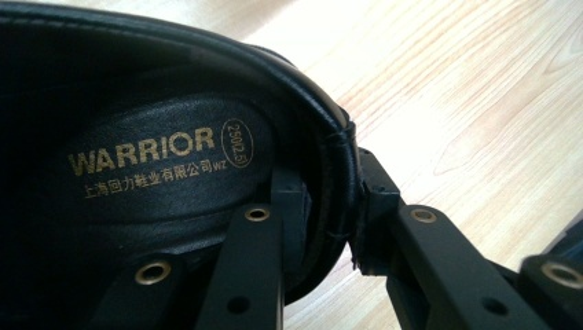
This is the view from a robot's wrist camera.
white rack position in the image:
white rack not visible
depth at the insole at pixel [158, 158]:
12.4 centimeters
